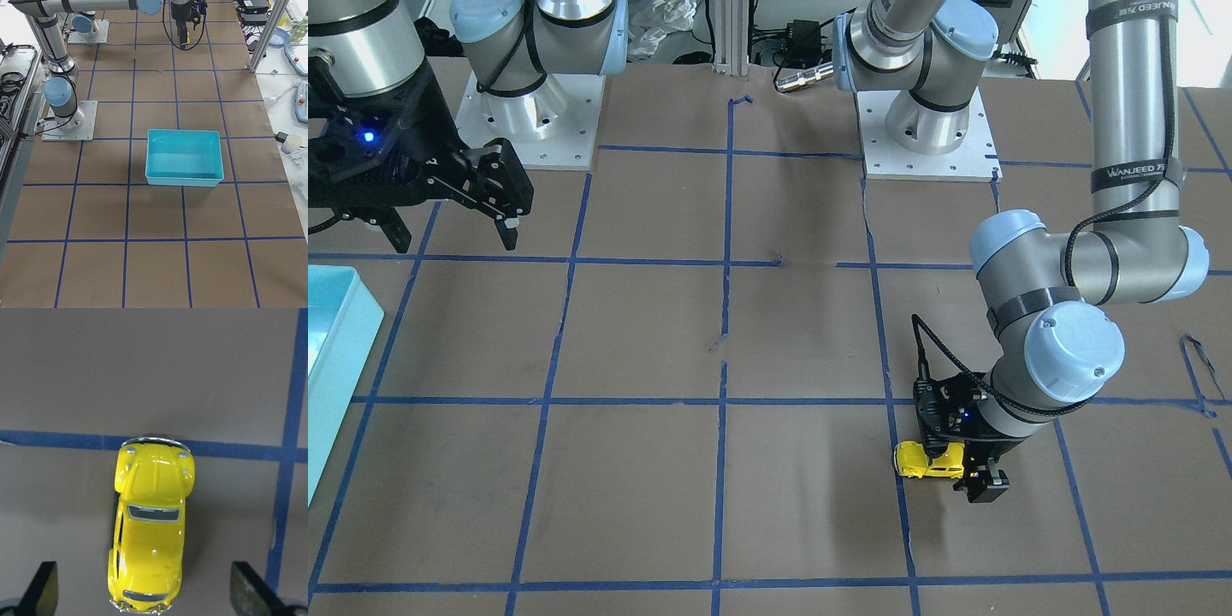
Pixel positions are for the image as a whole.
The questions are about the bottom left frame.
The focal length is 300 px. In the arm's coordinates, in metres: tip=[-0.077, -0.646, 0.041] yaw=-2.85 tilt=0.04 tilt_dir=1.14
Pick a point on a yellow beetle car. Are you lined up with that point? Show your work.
Yellow beetle car: pixel (150, 526)
Spot straight below the gripper: (141, 562)
Error right in the image ≈ 0.005 m
Error up in the image ≈ 0.019 m
Image right, in the arm's axes = (cos(yaw), sin(yaw)) = (cos(-2.85), sin(-2.85)) = (-0.958, -0.287)
Image up, in the arm's axes = (-sin(yaw), cos(yaw)) = (0.287, -0.958)
Move = error right × image right + error up × image up = 0.005 × (-0.958, -0.287) + 0.019 × (0.287, -0.958) = (0.001, -0.020) m
New position = tip + move = (-0.077, -0.646) + (0.001, -0.020) = (-0.076, -0.666) m
Distance to move = √(0.001² + (-0.020)²) = 0.02002 m
Lined up (within 0.02 m)? 0.02002 ≥ 0.02, so no
